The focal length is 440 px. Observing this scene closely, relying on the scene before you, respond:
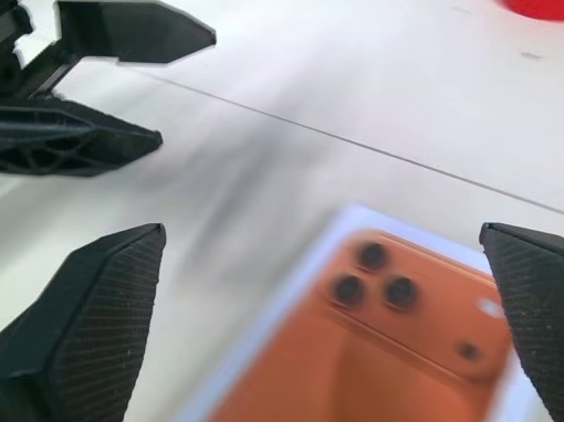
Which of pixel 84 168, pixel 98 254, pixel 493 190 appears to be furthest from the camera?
pixel 493 190

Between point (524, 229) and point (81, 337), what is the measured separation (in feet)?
0.290

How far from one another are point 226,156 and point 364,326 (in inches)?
5.92

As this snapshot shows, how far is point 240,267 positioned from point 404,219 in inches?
3.39

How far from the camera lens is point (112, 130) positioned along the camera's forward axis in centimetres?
13.9

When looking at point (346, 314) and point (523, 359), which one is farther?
point (346, 314)

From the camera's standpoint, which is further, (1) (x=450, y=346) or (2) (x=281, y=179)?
(2) (x=281, y=179)

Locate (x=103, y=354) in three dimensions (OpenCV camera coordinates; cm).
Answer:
(-2.9, 2.3, 7.0)

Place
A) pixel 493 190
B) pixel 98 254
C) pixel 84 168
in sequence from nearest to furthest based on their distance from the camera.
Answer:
pixel 98 254, pixel 84 168, pixel 493 190

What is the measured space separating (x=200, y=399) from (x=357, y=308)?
73mm

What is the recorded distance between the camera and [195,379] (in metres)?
0.177

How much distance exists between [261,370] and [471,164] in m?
0.163

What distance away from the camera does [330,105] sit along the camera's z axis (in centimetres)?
30.5

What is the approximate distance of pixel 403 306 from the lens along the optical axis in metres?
0.182

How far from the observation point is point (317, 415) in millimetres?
157

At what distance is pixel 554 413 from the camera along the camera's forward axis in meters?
0.074

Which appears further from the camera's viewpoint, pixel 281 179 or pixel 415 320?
pixel 281 179

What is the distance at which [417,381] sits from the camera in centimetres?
16.1

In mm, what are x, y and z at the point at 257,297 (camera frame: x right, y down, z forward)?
(-12, 40, 203)

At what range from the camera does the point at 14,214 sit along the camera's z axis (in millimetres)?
272

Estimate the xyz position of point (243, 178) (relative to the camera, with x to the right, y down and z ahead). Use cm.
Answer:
(-2.3, -2.0, 26.6)

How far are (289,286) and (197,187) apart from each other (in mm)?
97

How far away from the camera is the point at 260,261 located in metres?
0.219
